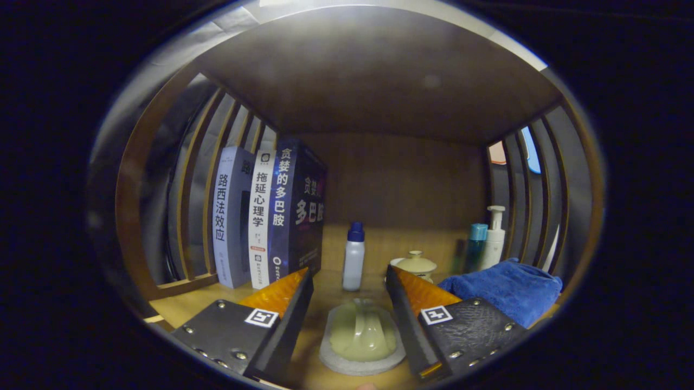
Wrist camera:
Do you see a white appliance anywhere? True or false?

false

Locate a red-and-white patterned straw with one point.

I'd need a view that shows the red-and-white patterned straw, and this one doesn't.

Distance of the upright bottle at 353,257 from the lens? Reply in plain English.

Roughly 264 millimetres.

How much distance separates the camera from pixel 295,251? Reply in plain English.

239 millimetres, roughly.

